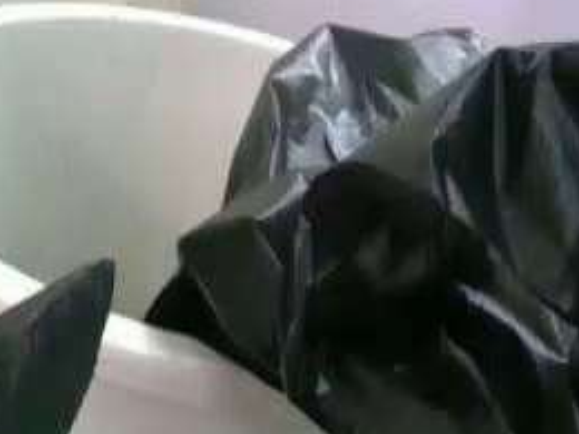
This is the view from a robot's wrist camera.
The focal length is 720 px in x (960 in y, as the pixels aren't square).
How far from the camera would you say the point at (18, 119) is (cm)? 34.1 centimeters
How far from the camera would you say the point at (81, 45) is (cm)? 36.2 centimeters
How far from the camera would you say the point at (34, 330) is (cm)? 10.1 centimeters
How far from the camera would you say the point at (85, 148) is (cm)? 37.3 centimeters
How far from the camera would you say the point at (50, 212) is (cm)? 36.1 centimeters
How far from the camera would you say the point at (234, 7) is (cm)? 86.0 centimeters
